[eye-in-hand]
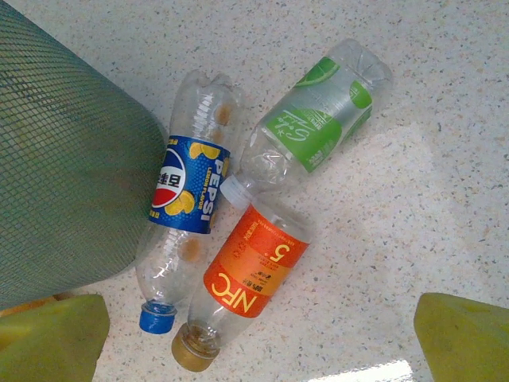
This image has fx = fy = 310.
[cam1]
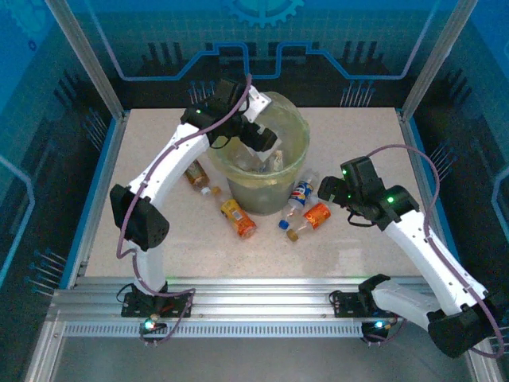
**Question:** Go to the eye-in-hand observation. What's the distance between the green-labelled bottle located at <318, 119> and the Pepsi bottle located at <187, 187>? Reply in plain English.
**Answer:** The straight-line distance between the green-labelled bottle located at <318, 119> and the Pepsi bottle located at <187, 187> is 11.8 cm.

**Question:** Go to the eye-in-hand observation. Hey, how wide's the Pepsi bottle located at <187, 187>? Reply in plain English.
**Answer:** The estimated width of the Pepsi bottle located at <187, 187> is 5.4 cm.

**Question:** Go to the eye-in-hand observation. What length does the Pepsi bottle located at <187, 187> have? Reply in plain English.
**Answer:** The length of the Pepsi bottle located at <187, 187> is about 22.7 cm.

